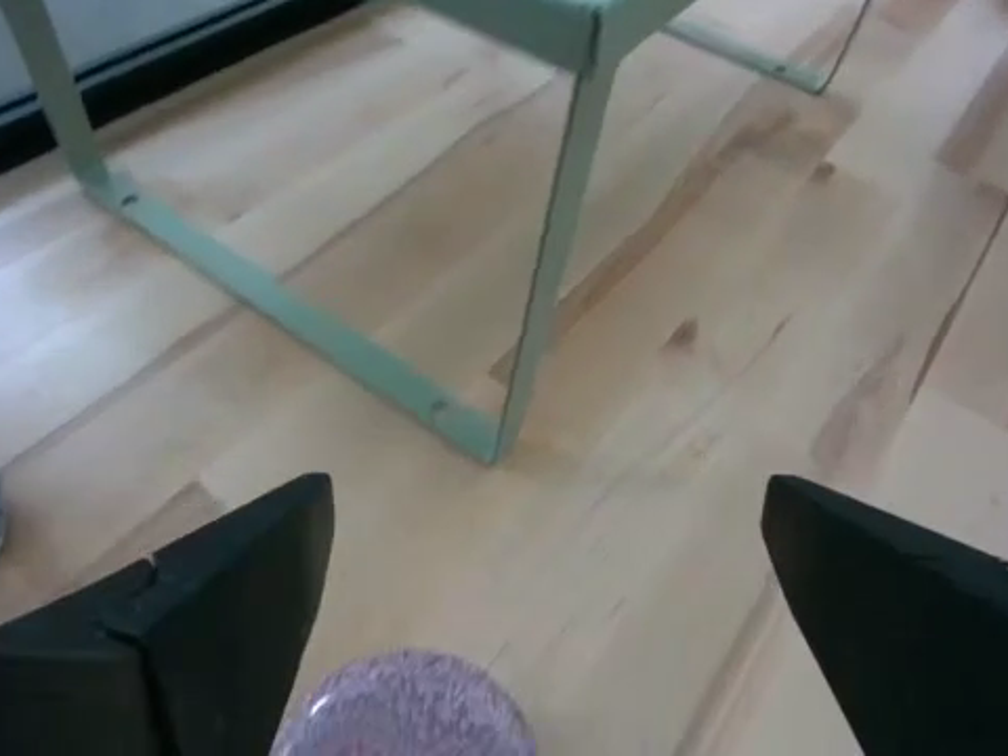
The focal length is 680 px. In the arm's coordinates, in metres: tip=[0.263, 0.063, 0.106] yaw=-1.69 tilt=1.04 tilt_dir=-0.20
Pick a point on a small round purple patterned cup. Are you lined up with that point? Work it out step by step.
Small round purple patterned cup: at (412, 702)
Spot straight below the gripper: (489, 661)
Error right in the picture: about -0.019 m
Error up in the picture: about -0.011 m
Picture right, in the arm's axes = (cos(yaw), sin(yaw)) = (cos(-1.69), sin(-1.69)) = (-0.119, -0.993)
Picture up, in the arm's axes = (-sin(yaw), cos(yaw)) = (0.993, -0.119)
Move = error right * picture right + error up * picture up = -0.019 * (-0.119, -0.993) + (-0.011) * (0.993, -0.119) = (-0.009, 0.020) m
Target = tip + move = (0.263, 0.063) + (-0.009, 0.020) = (0.254, 0.083) m
Length of the move = sqrt((-0.009)^2 + 0.020^2) = 0.022 m
Lined up (within 0.02 m)? 0.022 >= 0.02, so no
